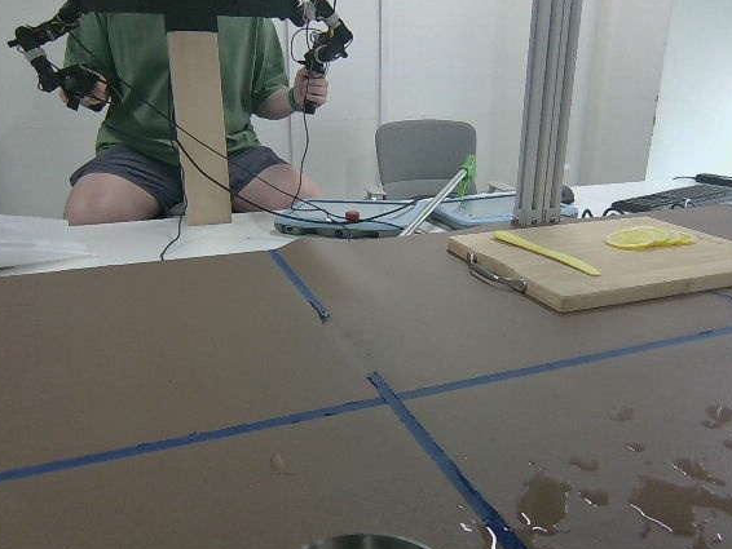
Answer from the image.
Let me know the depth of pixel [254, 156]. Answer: 1.6 meters
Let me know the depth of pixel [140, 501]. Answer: 0.3 meters
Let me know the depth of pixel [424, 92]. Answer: 2.8 meters
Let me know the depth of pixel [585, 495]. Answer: 0.3 meters
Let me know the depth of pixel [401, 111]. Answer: 2.8 meters
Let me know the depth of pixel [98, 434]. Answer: 0.4 meters
